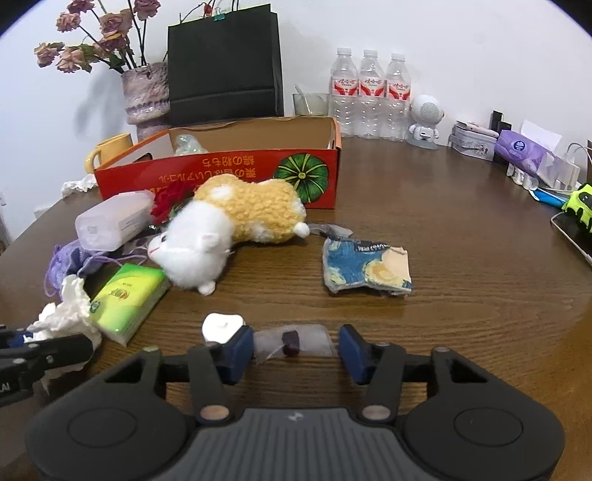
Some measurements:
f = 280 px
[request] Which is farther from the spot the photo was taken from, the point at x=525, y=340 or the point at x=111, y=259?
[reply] The point at x=111, y=259
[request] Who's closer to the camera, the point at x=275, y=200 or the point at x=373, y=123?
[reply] The point at x=275, y=200
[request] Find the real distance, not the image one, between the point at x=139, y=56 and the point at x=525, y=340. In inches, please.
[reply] About 34.3 in
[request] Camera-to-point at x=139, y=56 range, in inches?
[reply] About 17.7 in
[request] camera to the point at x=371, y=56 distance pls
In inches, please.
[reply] About 18.8 in
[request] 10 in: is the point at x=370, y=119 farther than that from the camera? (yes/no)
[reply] Yes
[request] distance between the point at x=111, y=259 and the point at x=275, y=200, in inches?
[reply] About 6.6 in
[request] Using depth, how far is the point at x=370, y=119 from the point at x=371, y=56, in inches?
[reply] About 6.4 in
